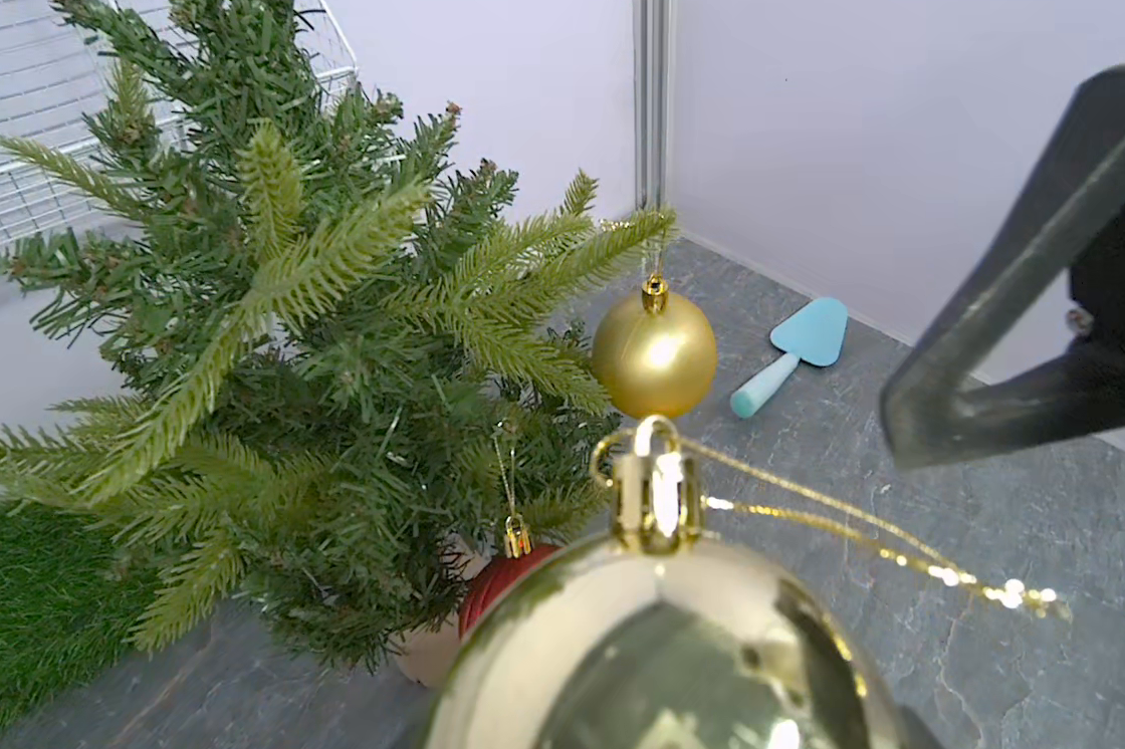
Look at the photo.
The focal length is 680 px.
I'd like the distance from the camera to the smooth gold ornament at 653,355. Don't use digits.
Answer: twenty-nine centimetres
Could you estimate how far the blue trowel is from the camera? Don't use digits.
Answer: seventy-two centimetres
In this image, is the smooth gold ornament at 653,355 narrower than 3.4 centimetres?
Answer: no
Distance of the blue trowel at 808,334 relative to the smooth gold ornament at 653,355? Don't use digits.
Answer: forty-six centimetres
